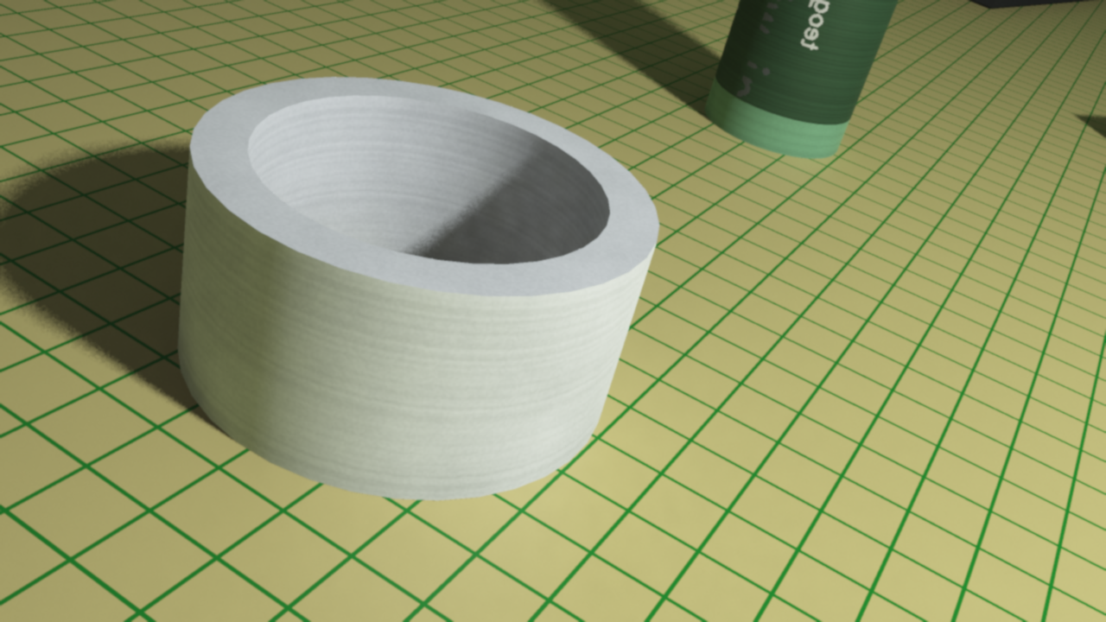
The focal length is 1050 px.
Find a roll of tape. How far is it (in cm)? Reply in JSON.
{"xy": [395, 328], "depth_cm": 18.4}
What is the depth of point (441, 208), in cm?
26.8
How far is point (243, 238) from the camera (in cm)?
18.7
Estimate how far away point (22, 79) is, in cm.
32.1
